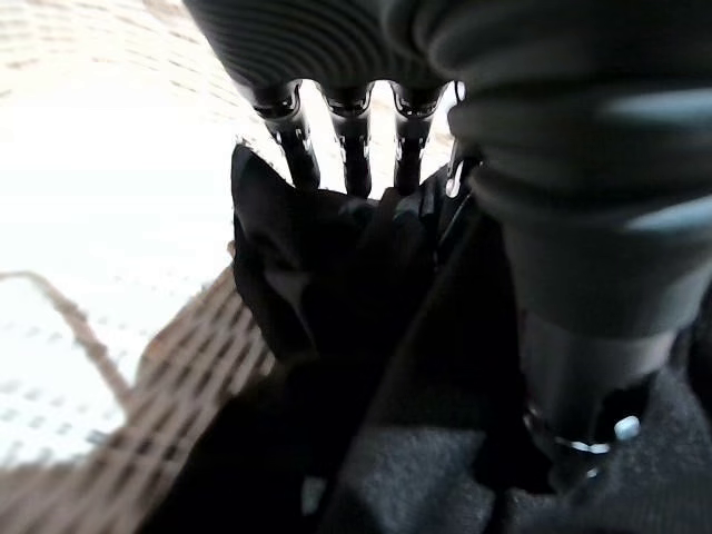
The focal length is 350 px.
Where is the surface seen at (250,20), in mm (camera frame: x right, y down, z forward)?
(-23, -55, 71)

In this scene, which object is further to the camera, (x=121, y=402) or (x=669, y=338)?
(x=121, y=402)

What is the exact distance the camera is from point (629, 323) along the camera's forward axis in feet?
0.20

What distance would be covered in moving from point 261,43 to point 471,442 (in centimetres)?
10.6

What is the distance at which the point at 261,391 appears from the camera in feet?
0.39

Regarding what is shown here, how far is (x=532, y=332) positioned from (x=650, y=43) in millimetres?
52

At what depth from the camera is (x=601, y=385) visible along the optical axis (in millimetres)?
72

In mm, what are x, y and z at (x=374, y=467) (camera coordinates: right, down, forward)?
(3, 46, 88)

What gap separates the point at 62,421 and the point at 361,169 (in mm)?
135

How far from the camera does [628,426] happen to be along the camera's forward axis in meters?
0.08

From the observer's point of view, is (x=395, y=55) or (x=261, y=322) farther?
(x=261, y=322)

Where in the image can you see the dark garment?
(333,289)

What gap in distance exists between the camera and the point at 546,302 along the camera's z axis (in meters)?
0.07

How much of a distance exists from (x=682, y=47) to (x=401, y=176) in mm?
118

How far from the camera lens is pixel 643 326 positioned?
0.202 feet

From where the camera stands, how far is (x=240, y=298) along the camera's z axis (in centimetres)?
15.7

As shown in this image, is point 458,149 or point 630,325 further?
point 458,149

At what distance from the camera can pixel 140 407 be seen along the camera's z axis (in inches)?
4.61
